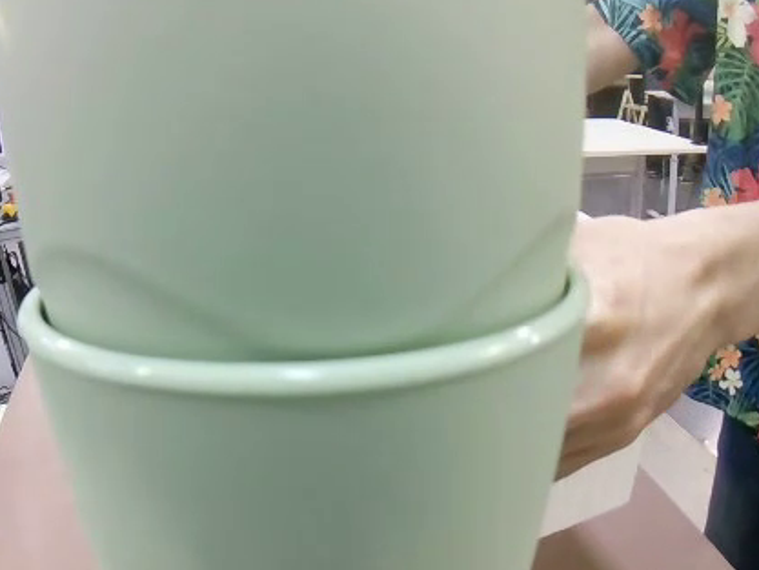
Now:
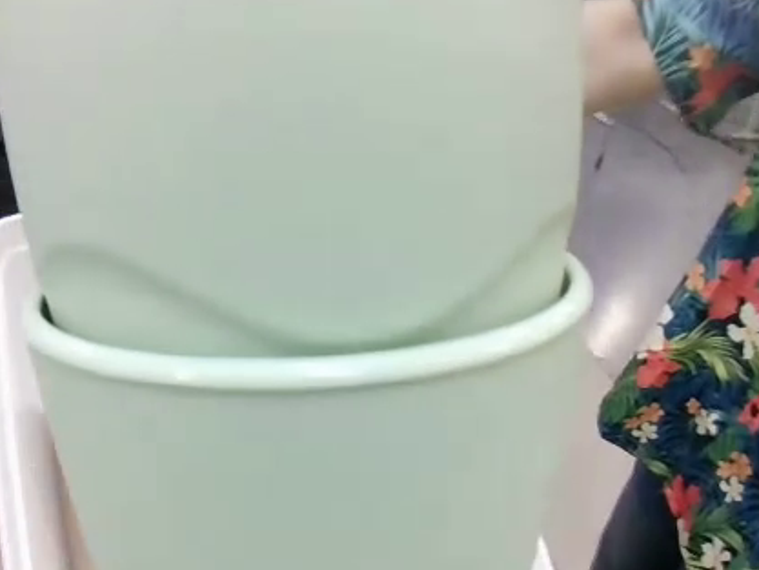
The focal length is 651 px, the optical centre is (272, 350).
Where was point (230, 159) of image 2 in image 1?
out of view
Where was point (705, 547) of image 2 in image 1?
out of view
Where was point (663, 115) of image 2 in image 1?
hidden
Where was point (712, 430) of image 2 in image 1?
out of view
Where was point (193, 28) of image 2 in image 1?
out of view
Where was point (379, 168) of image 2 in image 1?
out of view
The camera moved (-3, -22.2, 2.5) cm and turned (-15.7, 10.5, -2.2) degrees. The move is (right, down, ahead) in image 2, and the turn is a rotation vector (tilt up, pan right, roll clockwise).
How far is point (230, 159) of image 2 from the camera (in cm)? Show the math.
In image 1: out of view, so can't triangulate
Depth by eye ~ 5.5 cm
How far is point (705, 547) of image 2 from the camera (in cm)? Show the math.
In image 1: out of view, so can't triangulate
Depth by eye ~ 55.8 cm
